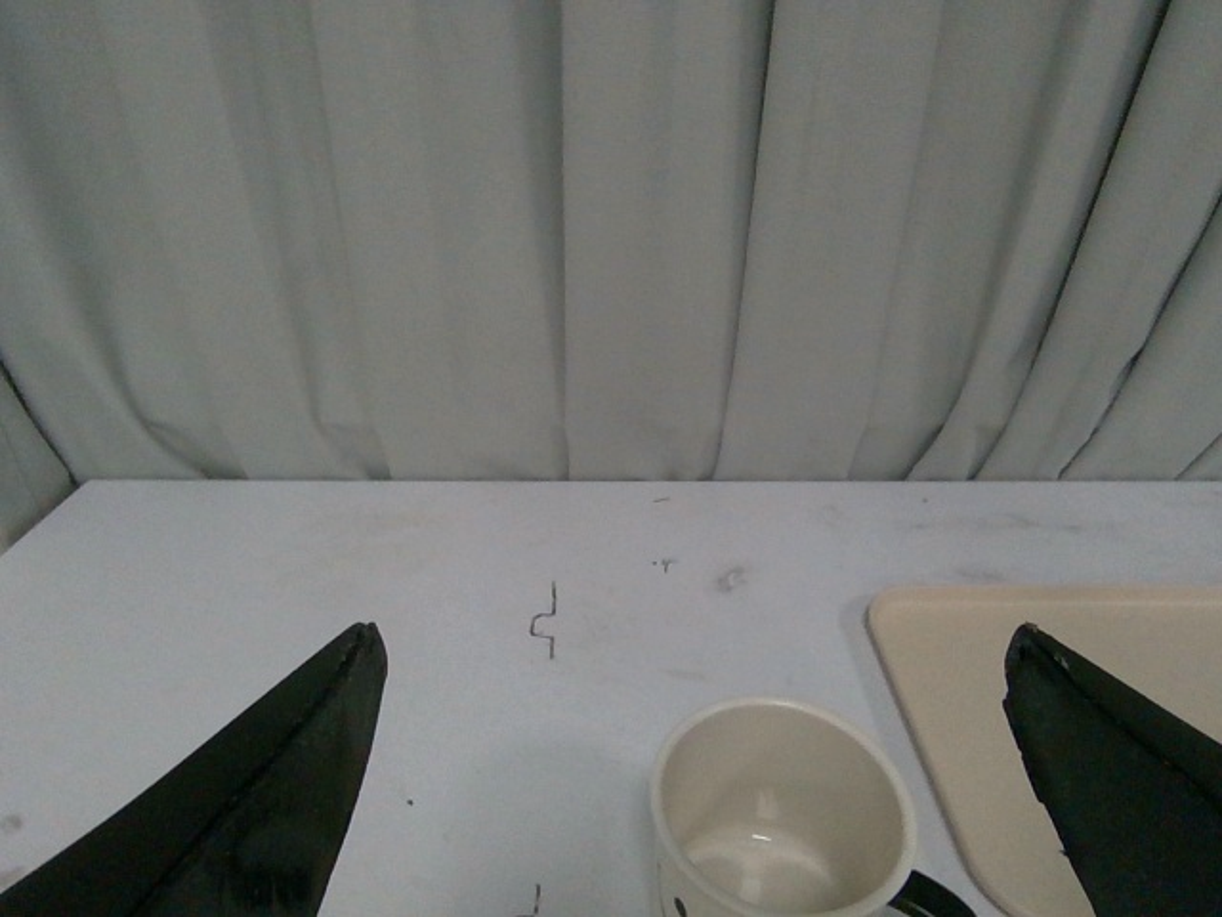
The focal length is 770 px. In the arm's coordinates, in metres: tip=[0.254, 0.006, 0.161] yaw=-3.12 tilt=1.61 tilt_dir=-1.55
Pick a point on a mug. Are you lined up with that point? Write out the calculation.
Mug: at (779, 810)
Going straight down, the gripper lands: below the image
Offset right in the image ~ 0.074 m
Offset up in the image ~ 0.152 m
Image right, in the arm's axes = (cos(yaw), sin(yaw)) = (cos(-3.12), sin(-3.12)) = (-1.000, -0.022)
Image up, in the arm's axes = (-sin(yaw), cos(yaw)) = (0.022, -1.000)
Move = offset right * image right + offset up * image up = 0.074 * (-1.000, -0.022) + 0.152 * (0.022, -1.000) = (-0.071, -0.154) m
Target = tip + move = (0.254, 0.006) + (-0.071, -0.154) = (0.183, -0.148) m
Length of the move = sqrt((-0.071)**2 + (-0.154)**2) = 0.170 m
Lined up (within 0.02 m)? 0.170 >= 0.02, so no
